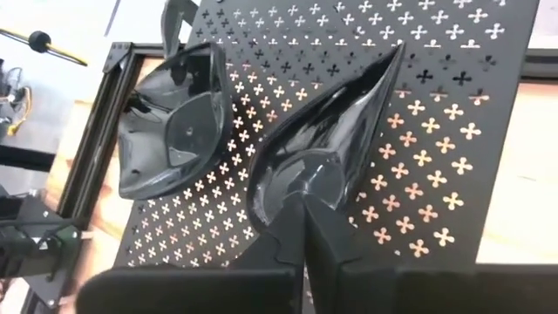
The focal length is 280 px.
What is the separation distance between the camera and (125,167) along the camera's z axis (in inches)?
7.29

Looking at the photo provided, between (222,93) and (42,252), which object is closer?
(222,93)

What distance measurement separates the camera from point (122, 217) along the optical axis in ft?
1.419

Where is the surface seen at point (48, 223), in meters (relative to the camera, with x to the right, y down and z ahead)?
(-0.367, 0.103, 0.451)

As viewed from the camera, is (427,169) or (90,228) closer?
(427,169)

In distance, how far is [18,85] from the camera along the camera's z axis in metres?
2.867

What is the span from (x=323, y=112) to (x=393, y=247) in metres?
0.070

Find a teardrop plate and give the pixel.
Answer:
(325, 149)

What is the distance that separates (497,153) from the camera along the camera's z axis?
0.119 metres

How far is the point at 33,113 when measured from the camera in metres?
2.571

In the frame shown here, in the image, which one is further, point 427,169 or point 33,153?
point 33,153

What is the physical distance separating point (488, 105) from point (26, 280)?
0.667 metres

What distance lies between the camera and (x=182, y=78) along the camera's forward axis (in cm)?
18.6

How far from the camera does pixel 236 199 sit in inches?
6.98

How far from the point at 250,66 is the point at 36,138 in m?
3.066

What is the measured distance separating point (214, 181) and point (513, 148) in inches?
9.27

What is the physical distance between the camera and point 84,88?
564mm

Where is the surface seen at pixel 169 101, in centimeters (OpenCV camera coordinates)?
(-7.2, -3.9, 19.1)

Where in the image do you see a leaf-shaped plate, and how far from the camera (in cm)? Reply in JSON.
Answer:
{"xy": [174, 122], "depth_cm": 18.4}
